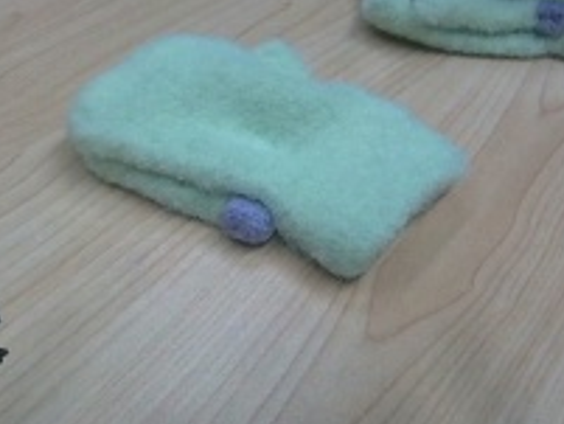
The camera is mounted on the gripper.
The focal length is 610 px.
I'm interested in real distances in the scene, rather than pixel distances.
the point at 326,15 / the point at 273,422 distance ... 0.21 m
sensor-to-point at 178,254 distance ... 0.17 m
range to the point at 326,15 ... 0.29 m
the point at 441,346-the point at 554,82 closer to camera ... The point at 441,346
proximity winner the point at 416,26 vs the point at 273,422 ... The point at 273,422
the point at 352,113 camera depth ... 0.19 m
